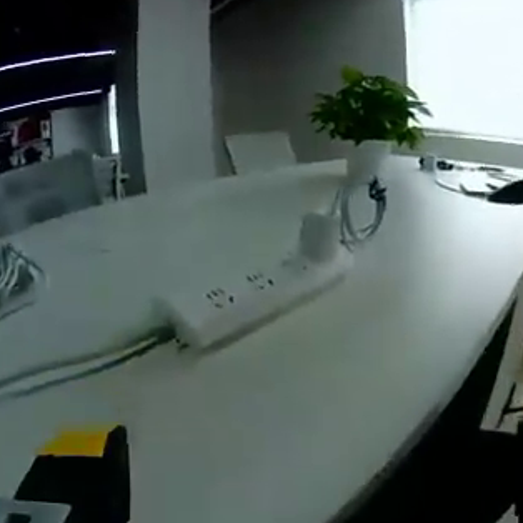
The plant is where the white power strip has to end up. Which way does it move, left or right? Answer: Right.
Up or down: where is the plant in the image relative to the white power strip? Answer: Up.
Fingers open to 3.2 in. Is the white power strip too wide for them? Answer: No.
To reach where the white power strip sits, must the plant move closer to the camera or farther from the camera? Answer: Closer.
